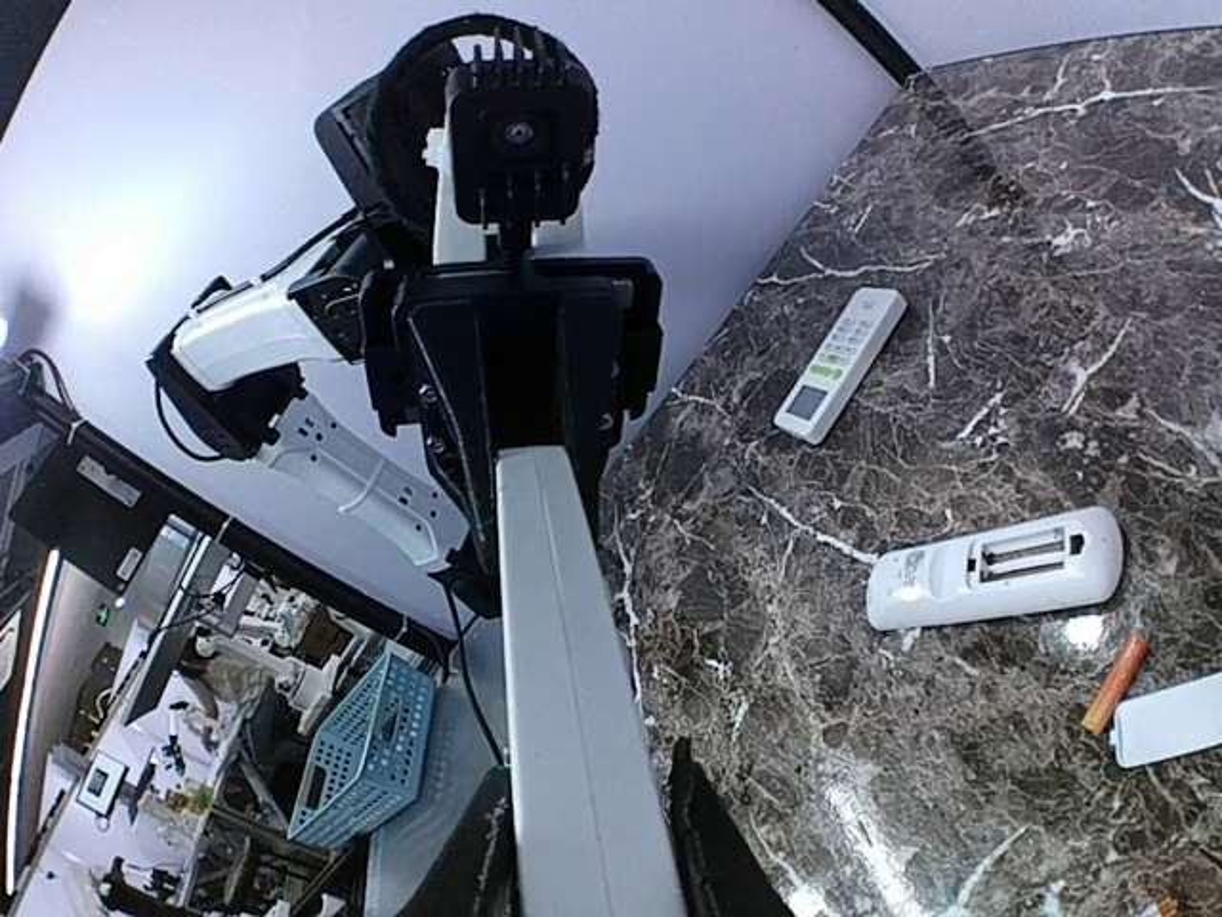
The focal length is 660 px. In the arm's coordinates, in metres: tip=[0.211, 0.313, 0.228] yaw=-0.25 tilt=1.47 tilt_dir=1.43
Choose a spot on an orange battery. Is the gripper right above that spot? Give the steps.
Orange battery: at (1135, 648)
Where the gripper would land: (1038, 897)
Gap right in the picture ≈ 0.080 m
Gap up in the picture ≈ 0.069 m
Picture right, in the arm's axes = (cos(yaw), sin(yaw)) = (cos(-0.25), sin(-0.25)) = (0.969, -0.247)
Picture up, in the arm's axes = (-sin(yaw), cos(yaw)) = (0.247, 0.969)
Move = gap right × picture right + gap up × picture up = 0.080 × (0.969, -0.247) + 0.069 × (0.247, 0.969) = (0.095, 0.047) m
Target = tip + move = (0.211, 0.313) + (0.095, 0.047) = (0.306, 0.360) m
Distance to move = √(0.095² + 0.047²) = 0.106 m
Lined up (within 0.02 m)? 0.106 ≥ 0.02, so no
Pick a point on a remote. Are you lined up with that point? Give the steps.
Remote: at (842, 362)
Where the gripper would land: (1038, 897)
Gap right in the picture ≈ 0.039 m (measured in the arm's xy plane; from this camera angle, the point appears left of the landing spot)
Gap up in the picture ≈ 0.380 m
Picture right, in the arm's axes = (cos(yaw), sin(yaw)) = (cos(-0.25), sin(-0.25)) = (0.969, -0.247)
Picture up, in the arm's axes = (-sin(yaw), cos(yaw)) = (0.247, 0.969)
Move = gap right × picture right + gap up × picture up = 0.039 × (0.969, -0.247) + 0.380 × (0.247, 0.969) = (0.132, 0.359) m
Target = tip + move = (0.211, 0.313) + (0.132, 0.359) = (0.343, 0.672) m
Distance to move = √(0.132² + 0.359²) = 0.382 m
Lined up (within 0.02 m)? 0.382 ≥ 0.02, so no
